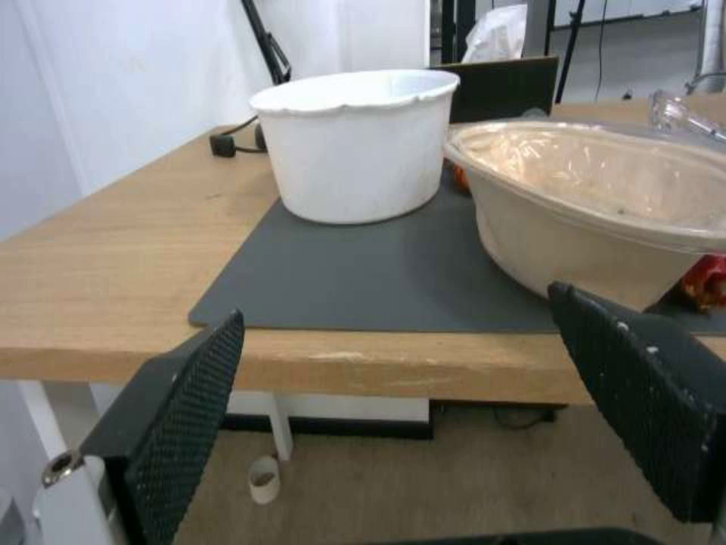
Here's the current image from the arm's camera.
<question>does the camera sit more than 200 centimeters from pixel <204, 105>
Reply YES or NO.</question>
<answer>NO.</answer>
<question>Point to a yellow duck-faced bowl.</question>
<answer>Not in view.</answer>
<question>ok so pixel <687, 393> and the bowl at <560, 235>, which one is further away from the camera in this shot</question>
<answer>The bowl at <560, 235>.</answer>
<question>Pixel <201, 410> nearer to the lens than pixel <535, 468>? Reply YES or NO.</question>
<answer>YES.</answer>
